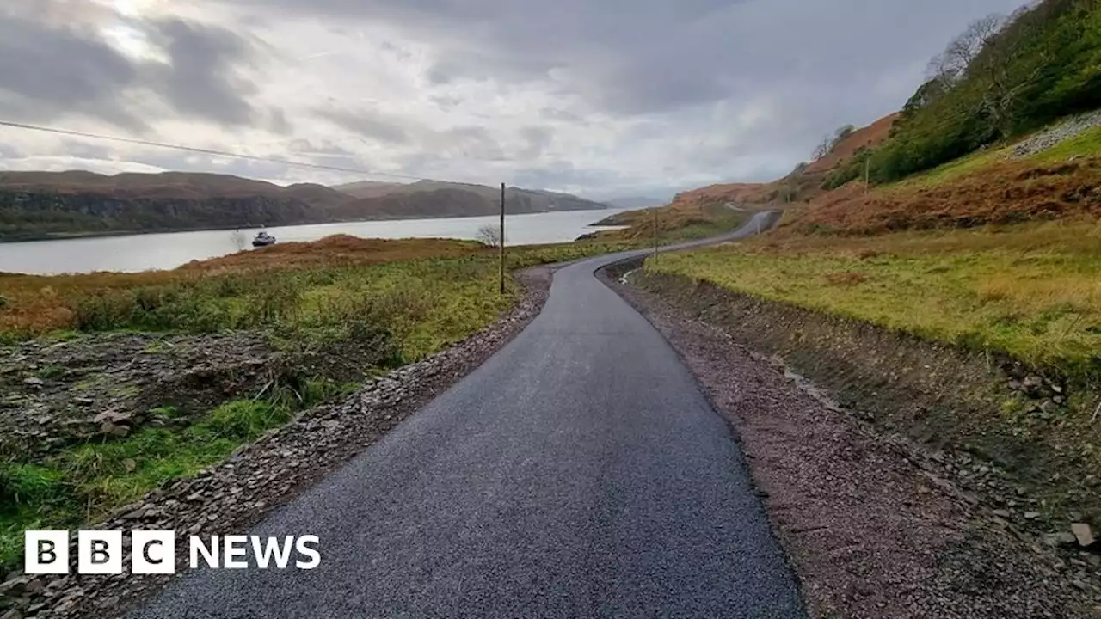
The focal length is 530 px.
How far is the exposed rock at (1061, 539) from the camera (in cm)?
580.1
